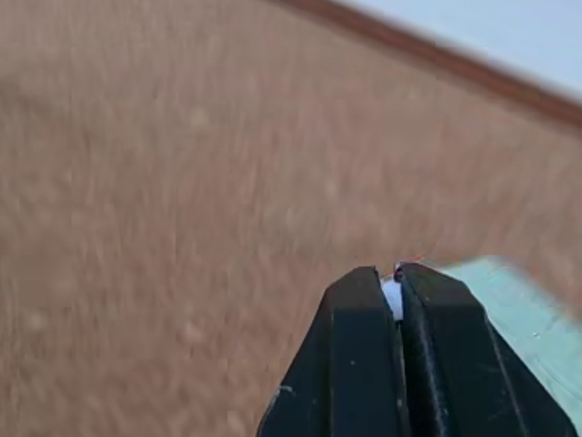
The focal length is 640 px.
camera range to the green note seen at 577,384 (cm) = 12.7
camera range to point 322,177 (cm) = 18.8
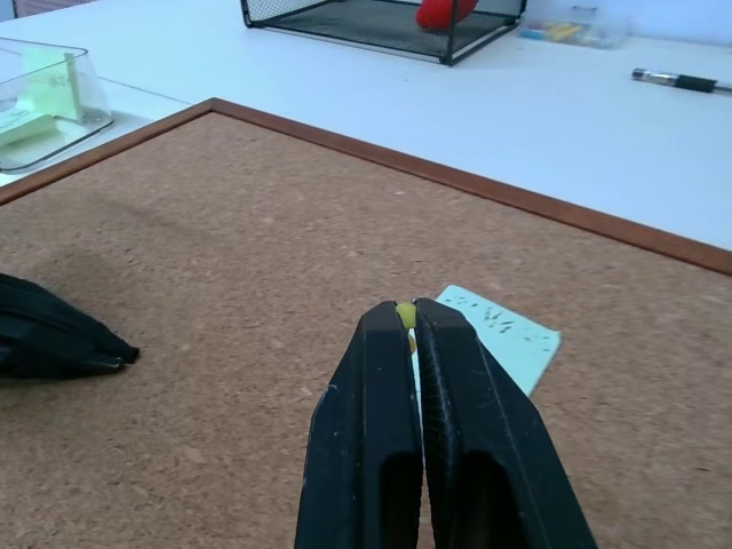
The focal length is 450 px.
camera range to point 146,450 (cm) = 14.5
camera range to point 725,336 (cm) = 17.1
